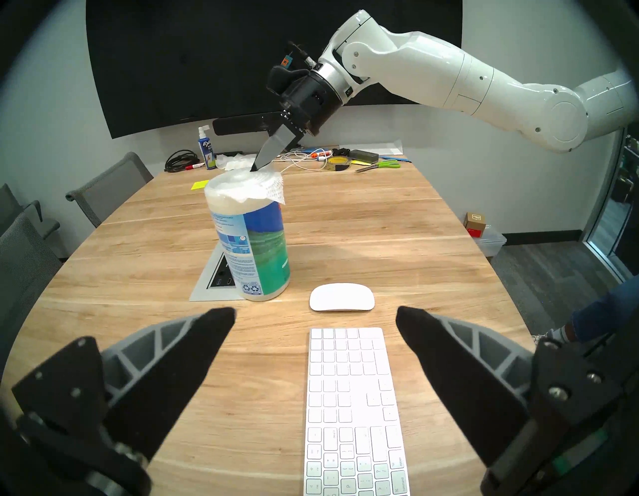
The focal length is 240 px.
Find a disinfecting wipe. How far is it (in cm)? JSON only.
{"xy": [245, 198], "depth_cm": 30.7}
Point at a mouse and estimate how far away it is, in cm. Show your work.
Location: (338, 295)
Endpoints: (310, 297), (373, 296)
Size in the image = √((373 - 310)² + (297 - 296)²) = 63 px
Actual size ≈ 11.2 cm
Distance from the camera = focal length · actual size / size in the image = 240 · 11.2 / 63 = 42.7 cm
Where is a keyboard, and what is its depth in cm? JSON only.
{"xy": [353, 455], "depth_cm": 24.1}
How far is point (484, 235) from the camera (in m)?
1.447
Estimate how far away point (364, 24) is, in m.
0.302
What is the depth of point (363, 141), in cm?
122.8
